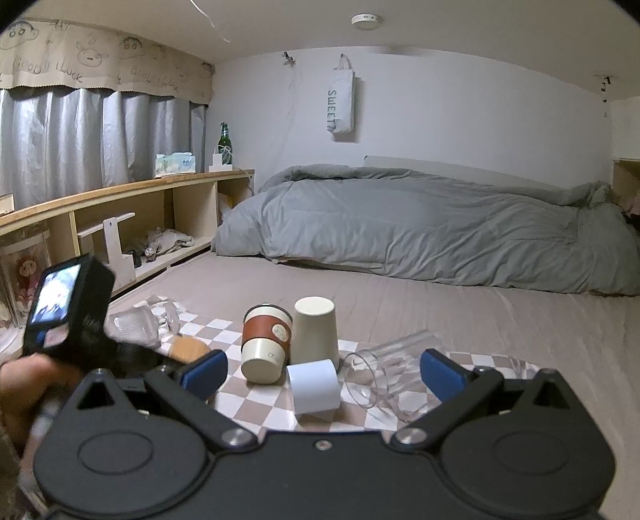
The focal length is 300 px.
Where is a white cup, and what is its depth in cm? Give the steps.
Location: (314, 384)
Endpoints: (291, 391), (338, 382)
Size in the image = √((338 − 291)² + (391 − 382)²) = 48 px
True size ≈ 5.5 cm
Depth = focal length × true size ÷ size in the image = 300 × 5.5 ÷ 48 = 34.4 cm
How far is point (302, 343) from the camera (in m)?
0.41
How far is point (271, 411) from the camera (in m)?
0.35
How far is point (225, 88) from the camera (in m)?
1.31
